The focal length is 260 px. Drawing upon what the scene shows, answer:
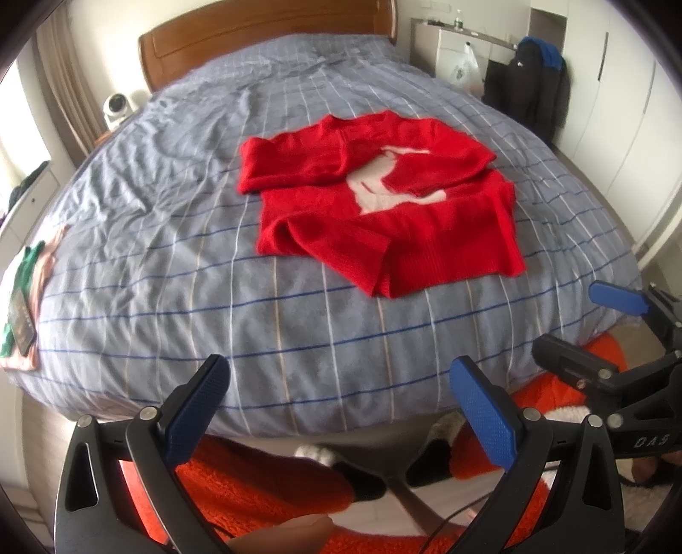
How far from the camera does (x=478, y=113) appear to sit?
495mm

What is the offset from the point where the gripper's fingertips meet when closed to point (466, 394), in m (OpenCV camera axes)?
(0.052, 0.011, -0.040)

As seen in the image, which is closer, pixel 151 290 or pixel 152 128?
pixel 151 290

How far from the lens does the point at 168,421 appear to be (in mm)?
61

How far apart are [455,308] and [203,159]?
0.495 m

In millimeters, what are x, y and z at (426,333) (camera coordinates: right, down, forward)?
(86, 49, 245)

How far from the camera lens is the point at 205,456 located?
0.225 meters

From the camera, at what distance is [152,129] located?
0.628 m

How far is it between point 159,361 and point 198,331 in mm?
63

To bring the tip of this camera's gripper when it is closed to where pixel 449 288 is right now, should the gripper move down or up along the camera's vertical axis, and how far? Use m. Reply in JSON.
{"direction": "up", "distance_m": 0.029}

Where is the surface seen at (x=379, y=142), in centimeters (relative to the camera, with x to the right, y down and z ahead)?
(7.0, -24.4, 40.8)

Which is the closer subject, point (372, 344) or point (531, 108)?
point (372, 344)

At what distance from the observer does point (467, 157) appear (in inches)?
13.63

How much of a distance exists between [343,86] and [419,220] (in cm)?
64.5

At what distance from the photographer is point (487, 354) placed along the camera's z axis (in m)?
0.243

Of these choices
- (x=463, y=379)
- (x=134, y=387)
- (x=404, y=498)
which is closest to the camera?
(x=463, y=379)

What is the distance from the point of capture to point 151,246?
304 millimetres

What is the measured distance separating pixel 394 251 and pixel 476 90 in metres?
1.895

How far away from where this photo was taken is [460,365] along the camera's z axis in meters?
0.102

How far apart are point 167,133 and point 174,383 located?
0.749 meters

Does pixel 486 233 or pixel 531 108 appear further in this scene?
pixel 531 108

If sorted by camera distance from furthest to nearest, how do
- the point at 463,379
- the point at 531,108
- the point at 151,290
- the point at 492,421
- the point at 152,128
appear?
the point at 531,108, the point at 152,128, the point at 151,290, the point at 463,379, the point at 492,421

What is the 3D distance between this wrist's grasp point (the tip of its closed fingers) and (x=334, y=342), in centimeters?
11.6

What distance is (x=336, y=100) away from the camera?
552 millimetres

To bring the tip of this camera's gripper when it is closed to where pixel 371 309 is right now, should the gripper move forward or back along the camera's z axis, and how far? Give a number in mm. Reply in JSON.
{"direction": "forward", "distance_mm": 122}

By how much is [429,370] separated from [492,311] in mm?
97

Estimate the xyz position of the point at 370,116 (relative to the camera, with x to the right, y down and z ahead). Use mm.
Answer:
(65, -347, 465)
